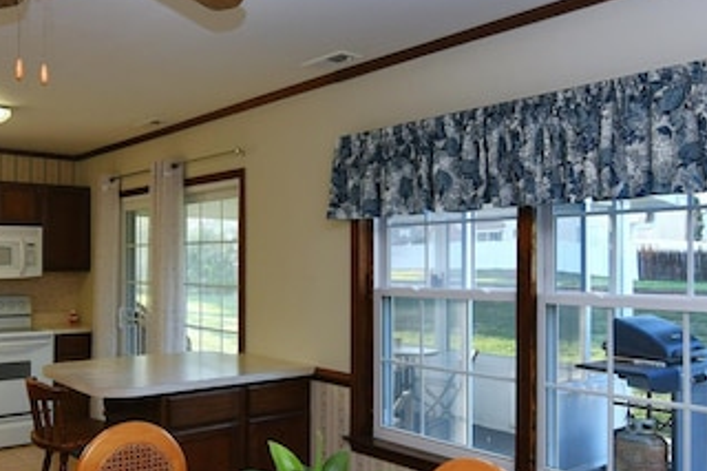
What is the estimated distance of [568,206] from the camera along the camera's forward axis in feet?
9.15

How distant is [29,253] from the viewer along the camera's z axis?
5.43 meters

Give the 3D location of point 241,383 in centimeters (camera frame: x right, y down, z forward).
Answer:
(-57, 75, 339)

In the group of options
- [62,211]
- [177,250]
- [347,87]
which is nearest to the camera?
[347,87]

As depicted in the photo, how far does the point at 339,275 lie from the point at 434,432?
0.90 m

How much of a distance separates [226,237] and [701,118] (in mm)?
2917

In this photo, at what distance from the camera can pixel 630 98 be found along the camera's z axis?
2.43 meters

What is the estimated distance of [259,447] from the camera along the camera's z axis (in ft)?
11.4

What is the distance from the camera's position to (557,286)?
2803 mm

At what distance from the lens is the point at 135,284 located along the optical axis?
5405 millimetres

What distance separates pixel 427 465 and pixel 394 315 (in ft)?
2.36

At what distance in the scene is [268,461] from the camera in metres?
3.52

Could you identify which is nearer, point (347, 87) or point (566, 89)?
point (566, 89)

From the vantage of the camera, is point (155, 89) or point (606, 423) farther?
point (155, 89)

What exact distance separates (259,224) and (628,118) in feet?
7.30

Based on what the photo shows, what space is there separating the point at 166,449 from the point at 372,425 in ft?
4.44

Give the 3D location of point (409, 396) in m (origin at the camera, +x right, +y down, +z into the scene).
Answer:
(0.25, 0.78, 3.34)

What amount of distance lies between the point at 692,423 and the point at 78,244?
4884mm

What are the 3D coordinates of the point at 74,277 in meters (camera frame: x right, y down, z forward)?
(-2.61, 0.39, 6.04)

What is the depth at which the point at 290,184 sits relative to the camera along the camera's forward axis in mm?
3842

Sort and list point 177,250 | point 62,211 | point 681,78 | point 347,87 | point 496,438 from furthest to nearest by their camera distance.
point 62,211, point 177,250, point 347,87, point 496,438, point 681,78

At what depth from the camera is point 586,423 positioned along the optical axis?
2739mm

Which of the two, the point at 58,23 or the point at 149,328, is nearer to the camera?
the point at 58,23
